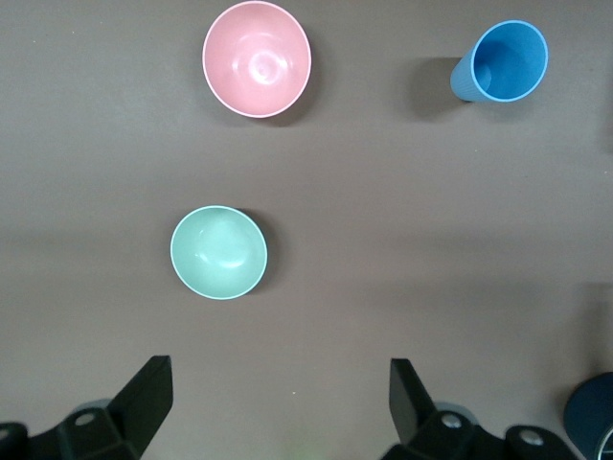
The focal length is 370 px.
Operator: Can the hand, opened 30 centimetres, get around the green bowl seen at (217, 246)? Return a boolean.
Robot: True
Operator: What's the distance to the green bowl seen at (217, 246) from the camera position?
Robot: 56.2 centimetres.
